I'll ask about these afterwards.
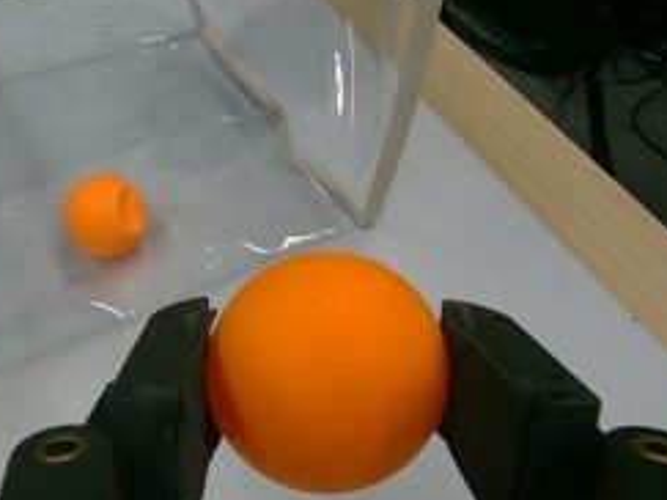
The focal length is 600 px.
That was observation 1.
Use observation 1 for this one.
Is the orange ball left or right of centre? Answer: left
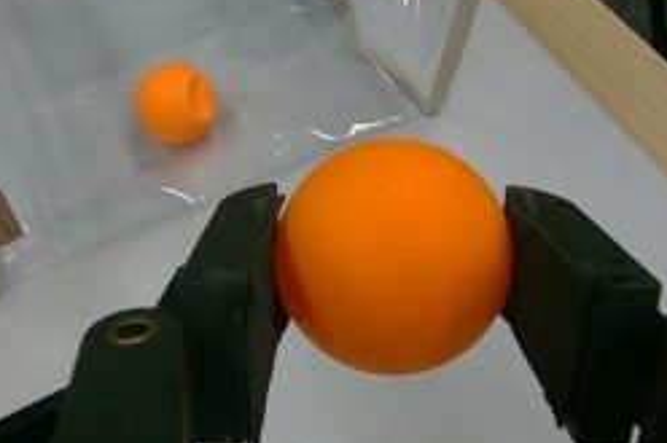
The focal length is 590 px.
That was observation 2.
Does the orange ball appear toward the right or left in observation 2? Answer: left
